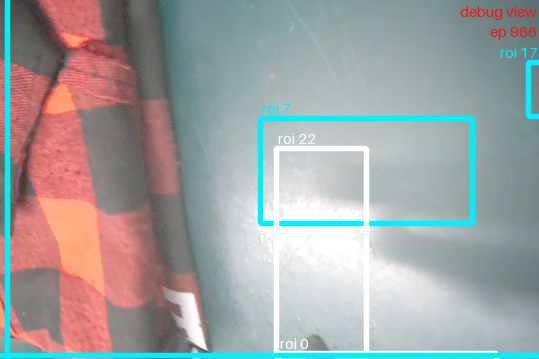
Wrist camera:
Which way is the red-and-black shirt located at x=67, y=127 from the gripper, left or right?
left

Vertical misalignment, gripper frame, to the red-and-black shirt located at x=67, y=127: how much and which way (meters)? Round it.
up by 0.04 metres

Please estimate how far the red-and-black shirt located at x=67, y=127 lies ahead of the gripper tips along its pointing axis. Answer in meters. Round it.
0.07 metres

